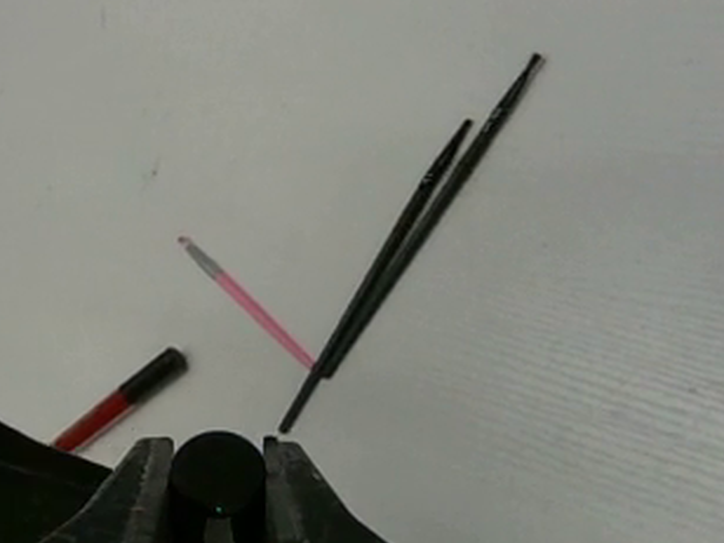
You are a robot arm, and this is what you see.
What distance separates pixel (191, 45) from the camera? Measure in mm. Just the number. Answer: 531
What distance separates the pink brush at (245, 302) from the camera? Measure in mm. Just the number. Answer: 457
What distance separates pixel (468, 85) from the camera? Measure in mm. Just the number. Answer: 420
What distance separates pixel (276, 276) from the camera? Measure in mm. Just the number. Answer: 451
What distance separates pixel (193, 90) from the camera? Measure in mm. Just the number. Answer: 520
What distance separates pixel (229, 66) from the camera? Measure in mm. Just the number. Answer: 508
